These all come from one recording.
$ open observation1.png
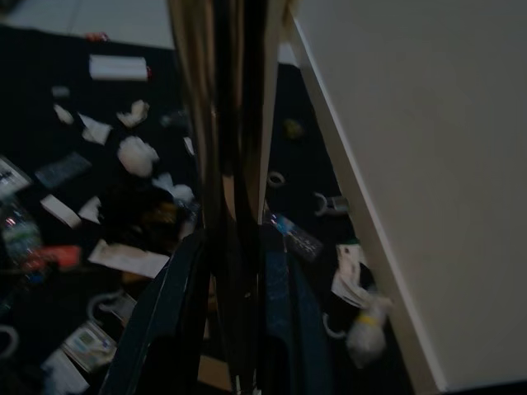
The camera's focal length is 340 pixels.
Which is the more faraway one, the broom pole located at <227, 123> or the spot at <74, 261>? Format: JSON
{"estimate": "spot at <74, 261>"}
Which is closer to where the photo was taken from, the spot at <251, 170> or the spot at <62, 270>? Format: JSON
{"estimate": "spot at <251, 170>"}
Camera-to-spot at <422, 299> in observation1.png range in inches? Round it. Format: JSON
{"estimate_in": 29}
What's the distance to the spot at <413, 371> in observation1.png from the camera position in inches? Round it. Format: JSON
{"estimate_in": 29}
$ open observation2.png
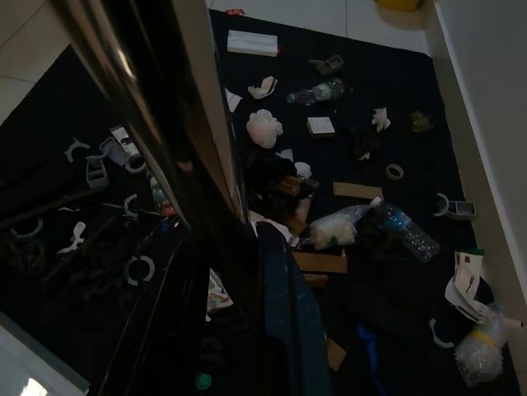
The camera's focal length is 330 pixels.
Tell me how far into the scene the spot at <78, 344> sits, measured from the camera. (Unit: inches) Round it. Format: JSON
{"estimate_in": 24}
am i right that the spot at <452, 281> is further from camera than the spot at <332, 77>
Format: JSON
{"estimate": false}
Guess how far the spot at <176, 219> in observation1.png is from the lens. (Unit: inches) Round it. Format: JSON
{"estimate_in": 28}
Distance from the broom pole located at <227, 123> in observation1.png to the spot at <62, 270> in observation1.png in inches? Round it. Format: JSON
{"estimate_in": 30}
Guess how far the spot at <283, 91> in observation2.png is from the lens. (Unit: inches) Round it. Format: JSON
{"estimate_in": 40}
